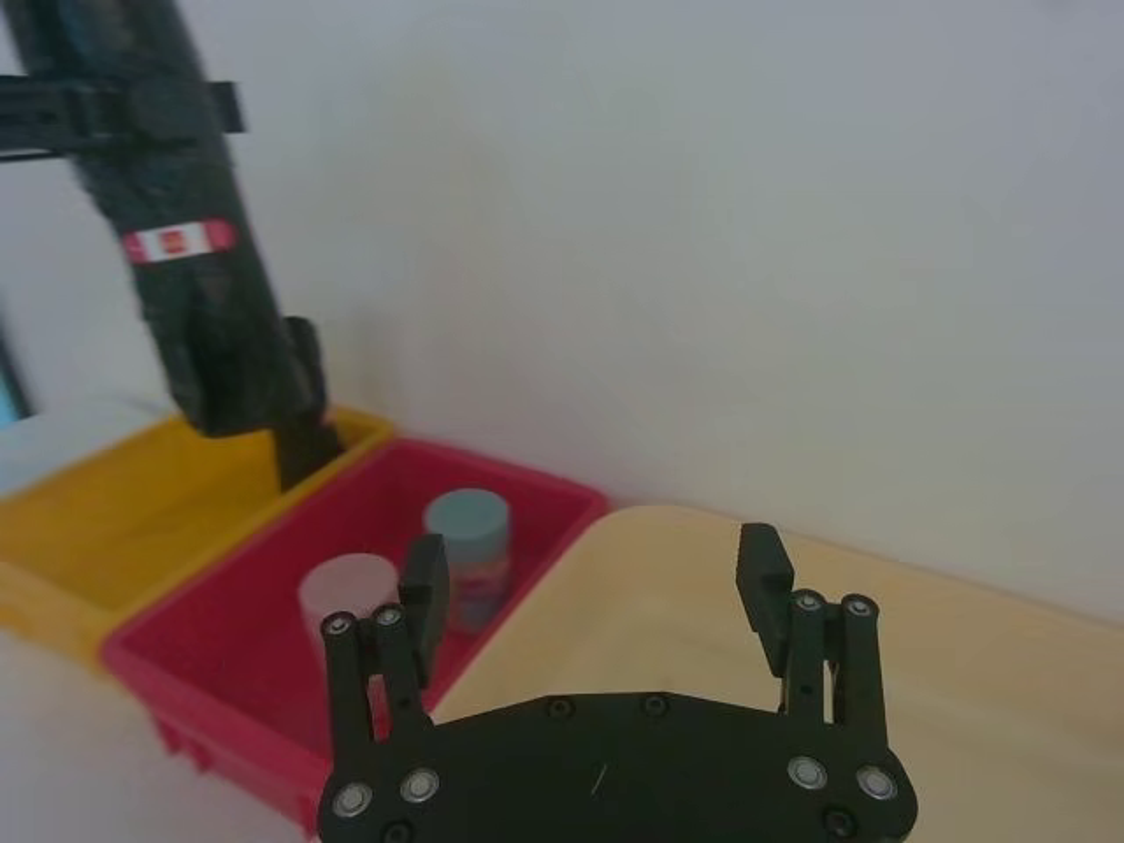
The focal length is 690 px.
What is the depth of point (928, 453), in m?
0.355
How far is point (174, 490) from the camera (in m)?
0.557
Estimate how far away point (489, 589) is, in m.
0.416
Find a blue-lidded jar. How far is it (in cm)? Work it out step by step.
Location: (469, 518)
Edge pixels: (468, 489), (468, 631)
Apparent size = 631 - 489 = 142 px
Real size ≈ 8.8 cm
Depth = focal length × real size / apparent size = 690 × 8.8 / 142 = 42.8 cm
